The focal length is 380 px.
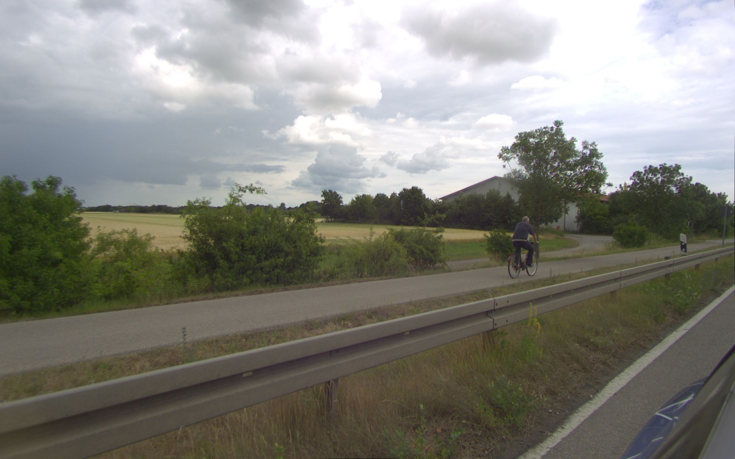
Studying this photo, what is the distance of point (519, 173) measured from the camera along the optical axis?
64.5ft

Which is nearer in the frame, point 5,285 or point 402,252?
point 5,285

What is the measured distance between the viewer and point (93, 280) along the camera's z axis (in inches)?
292

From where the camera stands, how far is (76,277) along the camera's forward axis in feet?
23.4

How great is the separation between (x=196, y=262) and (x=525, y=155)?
15.9 m

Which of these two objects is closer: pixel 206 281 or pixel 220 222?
pixel 206 281

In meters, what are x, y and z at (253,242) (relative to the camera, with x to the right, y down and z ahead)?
(-2.60, 0.39, 9.06)

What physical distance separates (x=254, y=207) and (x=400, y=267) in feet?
16.4

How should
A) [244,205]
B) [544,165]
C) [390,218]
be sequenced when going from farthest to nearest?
[390,218]
[544,165]
[244,205]

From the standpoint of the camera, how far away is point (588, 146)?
60.8 feet

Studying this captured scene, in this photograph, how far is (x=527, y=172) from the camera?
19979 millimetres

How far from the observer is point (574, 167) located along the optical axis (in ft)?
60.1

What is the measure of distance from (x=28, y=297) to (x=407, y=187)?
70903mm

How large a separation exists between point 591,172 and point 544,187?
131 inches

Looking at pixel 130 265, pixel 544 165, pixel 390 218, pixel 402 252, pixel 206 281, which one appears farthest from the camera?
pixel 390 218

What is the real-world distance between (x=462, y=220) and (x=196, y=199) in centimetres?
6065

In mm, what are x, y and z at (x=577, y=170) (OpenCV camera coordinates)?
(10506, -2589, 18618)

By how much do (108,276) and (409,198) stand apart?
221 ft

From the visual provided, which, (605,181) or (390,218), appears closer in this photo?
(605,181)

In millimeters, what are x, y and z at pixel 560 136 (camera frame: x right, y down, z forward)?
(9201, -3974, 17651)

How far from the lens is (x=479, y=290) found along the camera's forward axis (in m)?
8.78

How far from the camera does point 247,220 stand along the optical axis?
10054mm

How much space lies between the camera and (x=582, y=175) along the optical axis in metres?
19.1
